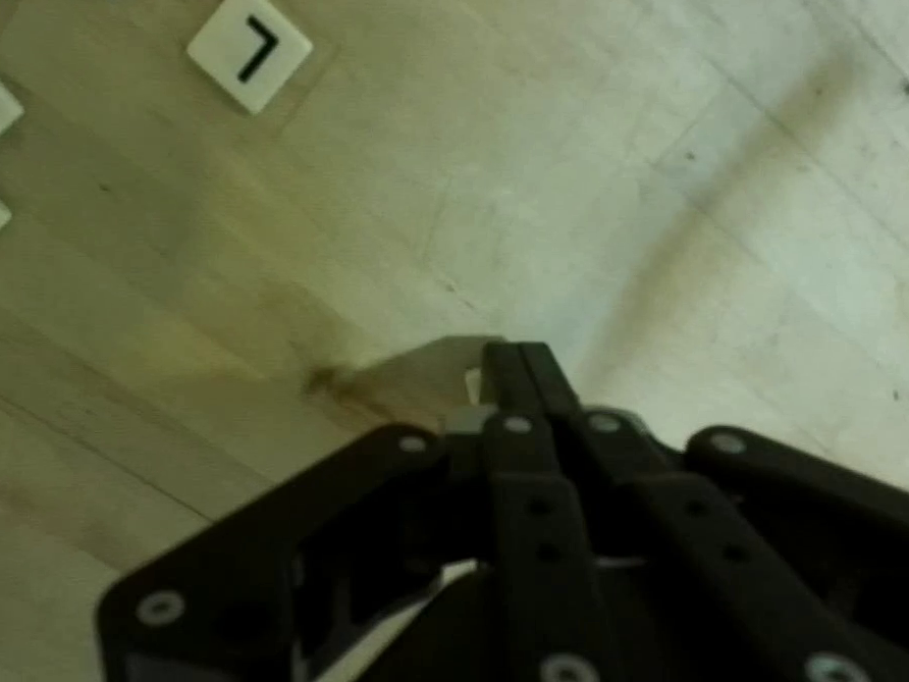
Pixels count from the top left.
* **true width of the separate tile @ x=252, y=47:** 0.019 m.
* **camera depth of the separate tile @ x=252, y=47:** 0.151 m.
